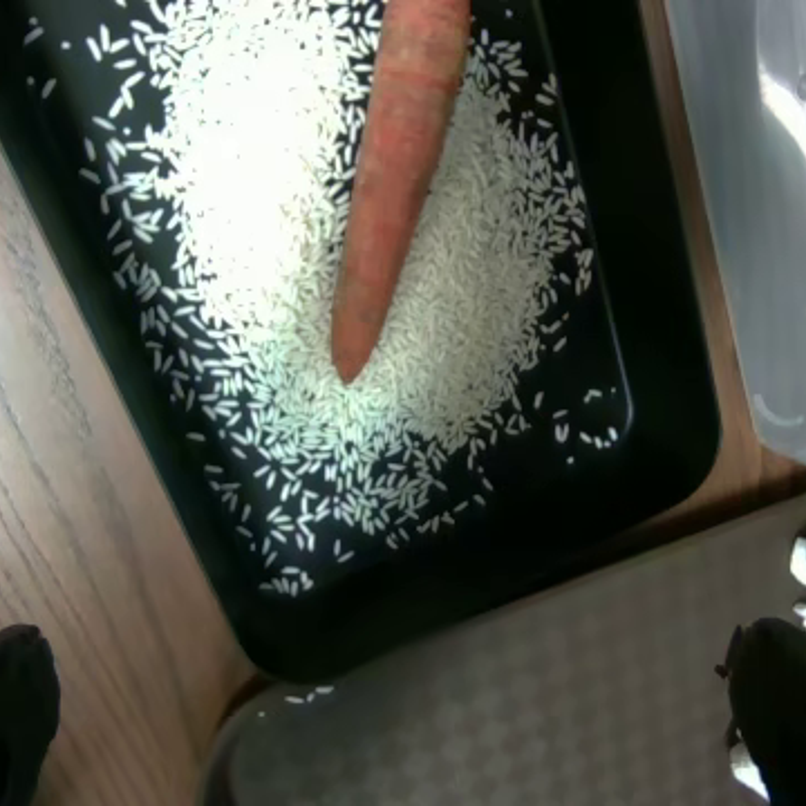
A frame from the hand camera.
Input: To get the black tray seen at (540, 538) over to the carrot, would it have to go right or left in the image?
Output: Left
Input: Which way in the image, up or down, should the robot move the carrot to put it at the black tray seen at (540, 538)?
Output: Down
